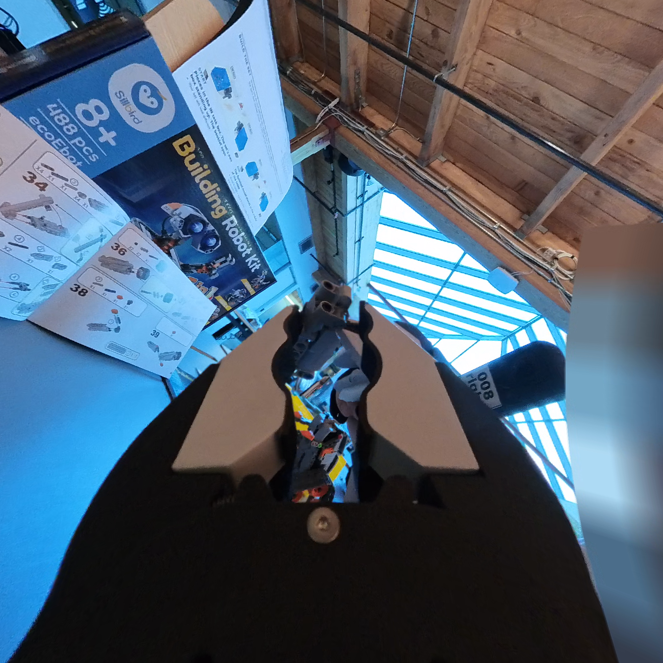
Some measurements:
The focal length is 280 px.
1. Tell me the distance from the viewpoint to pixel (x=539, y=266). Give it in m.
around 2.466m
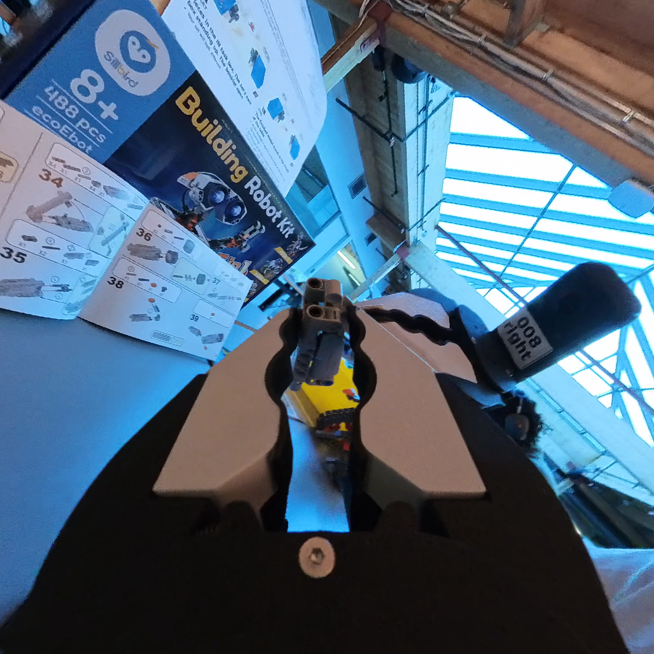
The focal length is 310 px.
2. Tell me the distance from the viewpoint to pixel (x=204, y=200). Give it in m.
around 0.327m
